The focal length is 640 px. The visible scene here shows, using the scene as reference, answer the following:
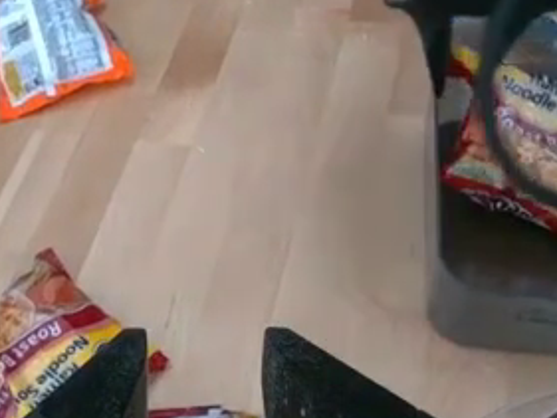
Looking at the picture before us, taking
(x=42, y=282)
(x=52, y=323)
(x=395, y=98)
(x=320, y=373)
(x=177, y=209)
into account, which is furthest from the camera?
(x=395, y=98)

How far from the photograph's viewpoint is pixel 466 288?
360 mm

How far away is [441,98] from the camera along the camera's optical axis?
42.5 centimetres

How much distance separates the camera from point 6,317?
1.254 feet

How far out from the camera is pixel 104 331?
38.7 cm

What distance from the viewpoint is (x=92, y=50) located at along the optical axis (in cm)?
54.5

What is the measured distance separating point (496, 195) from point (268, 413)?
0.348 meters

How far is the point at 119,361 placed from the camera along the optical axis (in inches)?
3.41

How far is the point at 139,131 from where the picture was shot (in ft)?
1.705

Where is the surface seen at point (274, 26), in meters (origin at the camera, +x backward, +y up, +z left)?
(-0.585, 0.160, 0.006)

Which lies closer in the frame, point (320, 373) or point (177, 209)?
point (320, 373)

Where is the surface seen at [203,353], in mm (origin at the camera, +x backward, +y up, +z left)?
(-410, -93, 49)

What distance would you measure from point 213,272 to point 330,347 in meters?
0.093

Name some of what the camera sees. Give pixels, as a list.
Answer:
- dark red packet (534, 155)

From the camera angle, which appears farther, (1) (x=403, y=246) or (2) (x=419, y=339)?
(1) (x=403, y=246)

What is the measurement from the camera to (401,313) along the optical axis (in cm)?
42.6

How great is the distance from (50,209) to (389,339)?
0.263 m

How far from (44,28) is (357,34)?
27.1 cm
